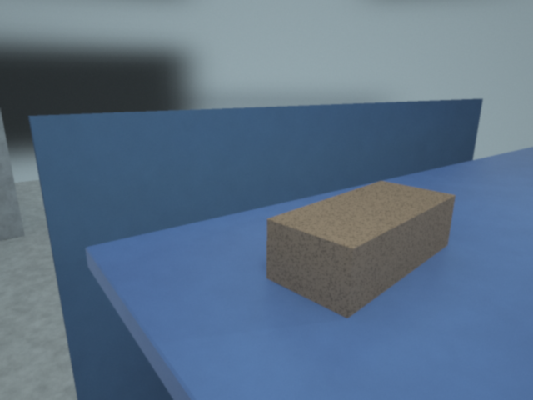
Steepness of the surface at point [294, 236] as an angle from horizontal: 90 degrees
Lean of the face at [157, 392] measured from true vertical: 0 degrees
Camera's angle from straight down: 73 degrees
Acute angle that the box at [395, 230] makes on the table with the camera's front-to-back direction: 45 degrees
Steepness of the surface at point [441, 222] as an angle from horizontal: 90 degrees
